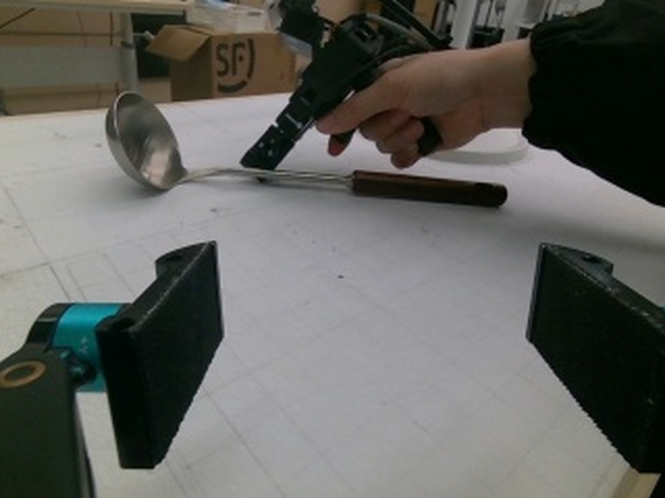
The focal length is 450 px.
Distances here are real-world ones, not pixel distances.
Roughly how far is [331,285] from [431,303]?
0.056 metres

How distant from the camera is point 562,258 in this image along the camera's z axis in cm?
9.9

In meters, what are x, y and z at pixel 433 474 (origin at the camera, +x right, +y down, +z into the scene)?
(0.036, 0.082, 0.163)

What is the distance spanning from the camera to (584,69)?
0.281 meters

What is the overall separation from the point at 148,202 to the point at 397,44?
21.3 cm

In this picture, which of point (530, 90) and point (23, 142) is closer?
point (530, 90)

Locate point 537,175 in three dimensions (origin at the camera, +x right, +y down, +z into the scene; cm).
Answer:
(20.3, -7.3, 44.7)

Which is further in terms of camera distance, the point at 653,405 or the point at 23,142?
the point at 23,142

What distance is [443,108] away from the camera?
31.9 centimetres

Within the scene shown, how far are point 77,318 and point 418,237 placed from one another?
25.6 cm

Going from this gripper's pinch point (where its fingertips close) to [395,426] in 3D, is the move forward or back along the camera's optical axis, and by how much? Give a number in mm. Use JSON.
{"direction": "forward", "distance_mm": 65}

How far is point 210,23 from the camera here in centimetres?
175.0

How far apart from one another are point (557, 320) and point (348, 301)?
0.146 m

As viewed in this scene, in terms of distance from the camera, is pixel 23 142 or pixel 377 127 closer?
pixel 377 127

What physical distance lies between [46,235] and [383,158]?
290 mm

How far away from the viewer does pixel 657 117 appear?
27.2 cm

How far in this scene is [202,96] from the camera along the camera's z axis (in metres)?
1.793

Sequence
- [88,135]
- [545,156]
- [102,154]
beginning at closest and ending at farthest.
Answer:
[102,154]
[88,135]
[545,156]

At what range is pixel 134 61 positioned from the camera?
1.820 metres

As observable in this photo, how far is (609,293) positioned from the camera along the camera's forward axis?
0.082m

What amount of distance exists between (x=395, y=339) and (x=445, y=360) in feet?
0.083

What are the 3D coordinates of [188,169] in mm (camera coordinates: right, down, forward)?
(-116, -64, 363)

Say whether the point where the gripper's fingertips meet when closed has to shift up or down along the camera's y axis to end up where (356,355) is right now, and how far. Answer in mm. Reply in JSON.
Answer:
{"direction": "down", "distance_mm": 42}

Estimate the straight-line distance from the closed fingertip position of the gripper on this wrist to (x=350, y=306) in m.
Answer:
0.127

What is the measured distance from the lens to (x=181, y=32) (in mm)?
1697

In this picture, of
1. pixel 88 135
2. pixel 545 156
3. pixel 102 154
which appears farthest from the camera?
pixel 545 156

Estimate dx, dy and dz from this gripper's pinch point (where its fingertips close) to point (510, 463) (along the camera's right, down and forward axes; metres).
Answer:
(0.058, 0.074, 0.056)
